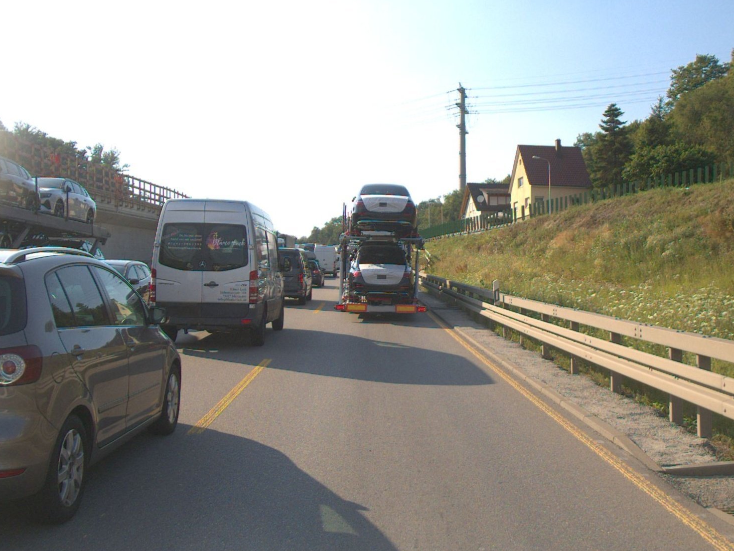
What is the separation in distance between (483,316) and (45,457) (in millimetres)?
18401

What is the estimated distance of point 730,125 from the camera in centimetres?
6617

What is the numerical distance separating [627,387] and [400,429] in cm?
390

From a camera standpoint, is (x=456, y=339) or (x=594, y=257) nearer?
(x=456, y=339)

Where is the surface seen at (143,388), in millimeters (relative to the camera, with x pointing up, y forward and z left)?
(-811, 6137, 1693)

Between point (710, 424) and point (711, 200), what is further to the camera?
point (711, 200)

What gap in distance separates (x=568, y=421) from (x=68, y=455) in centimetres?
522

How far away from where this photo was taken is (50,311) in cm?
485

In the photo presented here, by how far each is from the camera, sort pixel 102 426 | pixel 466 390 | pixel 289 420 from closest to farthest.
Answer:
pixel 102 426, pixel 289 420, pixel 466 390

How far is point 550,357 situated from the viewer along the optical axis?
14.2m

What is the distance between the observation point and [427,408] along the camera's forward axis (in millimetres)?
8968

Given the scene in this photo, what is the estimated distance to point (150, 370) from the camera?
6.27m

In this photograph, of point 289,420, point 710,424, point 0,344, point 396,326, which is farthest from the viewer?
point 396,326

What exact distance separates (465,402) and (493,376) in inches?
90.5

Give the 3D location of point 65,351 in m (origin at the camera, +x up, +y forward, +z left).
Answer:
(-0.43, 4.80, 1.78)

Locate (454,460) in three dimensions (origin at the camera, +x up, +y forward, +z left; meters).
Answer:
(-1.43, 6.52, -0.71)

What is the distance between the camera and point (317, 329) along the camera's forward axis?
765 inches

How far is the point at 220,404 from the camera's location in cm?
902

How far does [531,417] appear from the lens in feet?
27.7

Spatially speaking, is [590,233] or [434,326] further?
[590,233]

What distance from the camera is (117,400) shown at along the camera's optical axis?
17.9ft

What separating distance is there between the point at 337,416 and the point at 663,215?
36987 mm

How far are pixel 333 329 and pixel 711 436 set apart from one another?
12.8m
